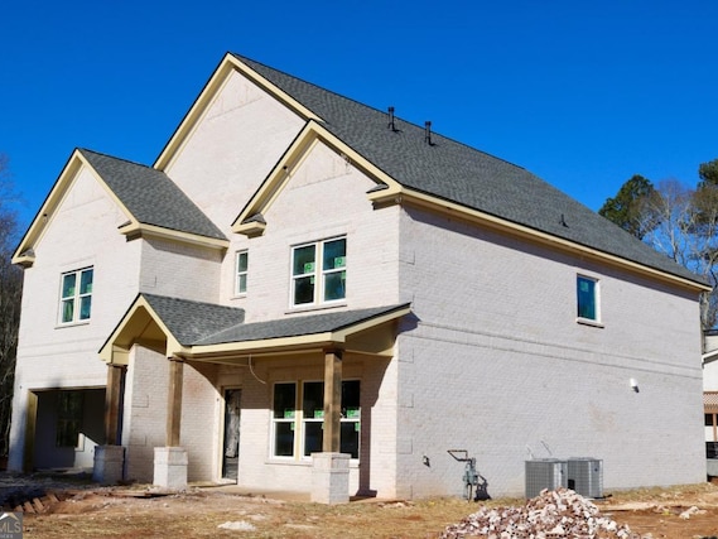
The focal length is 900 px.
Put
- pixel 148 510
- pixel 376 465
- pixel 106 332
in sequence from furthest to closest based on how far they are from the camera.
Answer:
pixel 106 332 → pixel 376 465 → pixel 148 510

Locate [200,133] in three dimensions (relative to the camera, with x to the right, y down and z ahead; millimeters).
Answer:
(-4707, -4035, 26652)

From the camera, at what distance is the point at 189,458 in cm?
2239

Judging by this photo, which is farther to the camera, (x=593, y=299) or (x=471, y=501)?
(x=593, y=299)

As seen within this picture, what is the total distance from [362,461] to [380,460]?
60 centimetres

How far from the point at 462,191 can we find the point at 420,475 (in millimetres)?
6690

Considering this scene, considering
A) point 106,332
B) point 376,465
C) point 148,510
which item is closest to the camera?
point 148,510

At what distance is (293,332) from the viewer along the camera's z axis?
60.7 ft

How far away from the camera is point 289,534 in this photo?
13088mm

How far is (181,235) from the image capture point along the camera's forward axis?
23730mm

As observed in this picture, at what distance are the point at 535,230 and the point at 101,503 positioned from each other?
11.8 meters

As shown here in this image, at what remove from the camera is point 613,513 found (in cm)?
1790

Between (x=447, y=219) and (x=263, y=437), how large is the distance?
6.73 meters

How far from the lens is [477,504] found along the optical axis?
737 inches

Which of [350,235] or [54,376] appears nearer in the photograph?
[350,235]

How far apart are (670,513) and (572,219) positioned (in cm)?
1030

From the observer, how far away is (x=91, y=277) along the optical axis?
2524cm

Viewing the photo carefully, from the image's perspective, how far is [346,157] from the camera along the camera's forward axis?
66.8 ft

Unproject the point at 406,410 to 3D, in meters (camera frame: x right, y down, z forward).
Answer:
(0.98, 2.89, 18.50)

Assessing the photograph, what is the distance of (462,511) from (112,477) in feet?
29.0

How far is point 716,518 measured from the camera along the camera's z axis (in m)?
16.8

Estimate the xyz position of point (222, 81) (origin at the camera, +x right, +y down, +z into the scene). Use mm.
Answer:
(-3980, -5491, 26304)

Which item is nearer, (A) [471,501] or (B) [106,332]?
(A) [471,501]
